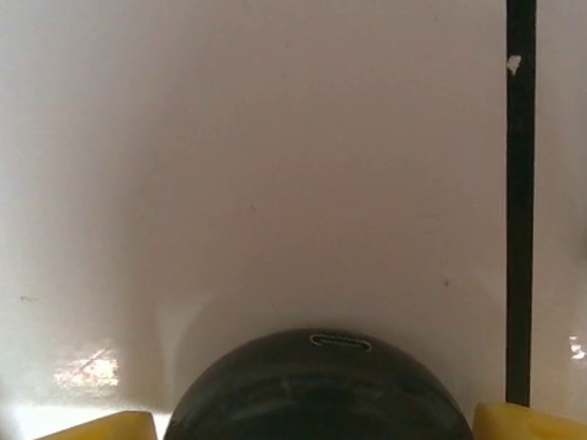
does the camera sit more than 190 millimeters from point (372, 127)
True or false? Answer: false
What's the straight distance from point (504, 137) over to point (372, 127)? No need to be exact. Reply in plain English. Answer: ~19 millimeters
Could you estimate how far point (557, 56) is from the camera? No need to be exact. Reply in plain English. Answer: Estimated at 78 millimeters.
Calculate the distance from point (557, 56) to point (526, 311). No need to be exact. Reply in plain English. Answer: Looks like 39 millimeters.
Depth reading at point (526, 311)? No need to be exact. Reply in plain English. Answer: Approximately 90 millimeters.
